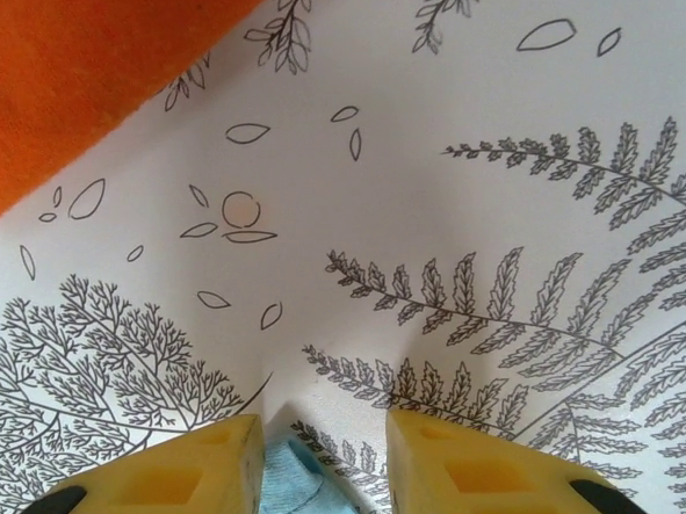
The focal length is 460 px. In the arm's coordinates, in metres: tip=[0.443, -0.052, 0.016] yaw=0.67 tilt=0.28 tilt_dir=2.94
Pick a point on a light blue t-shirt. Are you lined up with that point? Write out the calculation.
Light blue t-shirt: at (297, 493)
Where the gripper would land: (325, 428)
Error right in the picture ~ -0.005 m
Error up in the picture ~ -0.015 m
Picture right, in the arm's axes = (cos(yaw), sin(yaw)) = (cos(0.67), sin(0.67)) = (0.784, 0.621)
Picture up, in the arm's axes = (-sin(yaw), cos(yaw)) = (-0.621, 0.784)
Move = error right * picture right + error up * picture up = -0.005 * (0.784, 0.621) + (-0.015) * (-0.621, 0.784) = (0.005, -0.015) m
Target = tip + move = (0.443, -0.052) + (0.005, -0.015) = (0.448, -0.067) m
Distance to move = sqrt(0.005**2 + (-0.015)**2) = 0.016 m
Lined up (within 0.02 m)? 0.016 < 0.02, so yes
